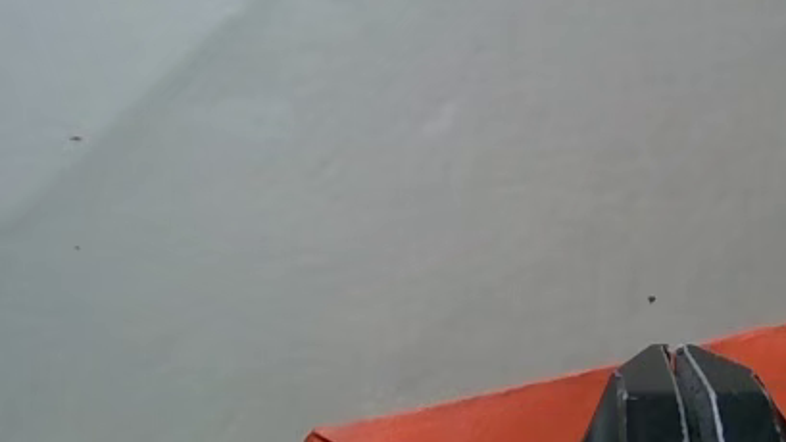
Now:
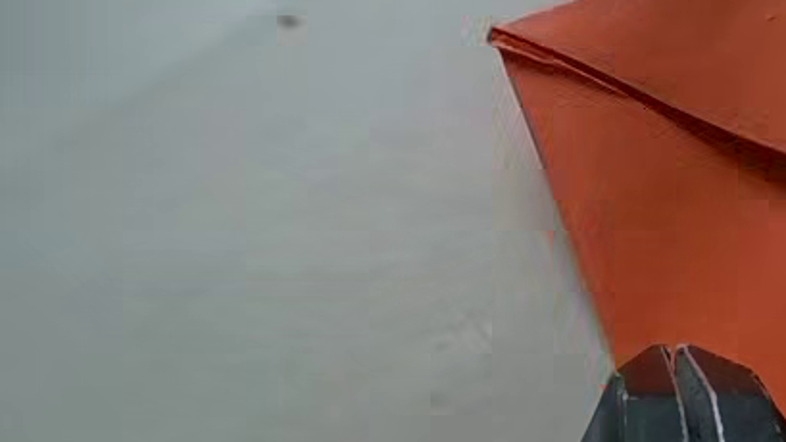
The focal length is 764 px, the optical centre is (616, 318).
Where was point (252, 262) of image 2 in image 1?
out of view
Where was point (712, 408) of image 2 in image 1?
on the gripper
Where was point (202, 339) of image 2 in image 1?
out of view
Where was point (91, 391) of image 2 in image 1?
out of view
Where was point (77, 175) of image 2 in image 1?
out of view
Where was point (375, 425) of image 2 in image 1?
out of view
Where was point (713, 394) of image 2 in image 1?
on the gripper
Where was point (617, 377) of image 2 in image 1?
on the gripper
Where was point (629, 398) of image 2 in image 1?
on the gripper
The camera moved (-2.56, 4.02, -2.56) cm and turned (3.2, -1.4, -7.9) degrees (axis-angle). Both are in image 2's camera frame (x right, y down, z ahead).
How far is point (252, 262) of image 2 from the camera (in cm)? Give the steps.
Same point in image 1: out of view, so can't triangulate
Depth: about 11.2 cm
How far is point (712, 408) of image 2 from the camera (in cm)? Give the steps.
Same point in image 1: it moves with the camera, so can't triangulate
Depth: about 7.1 cm
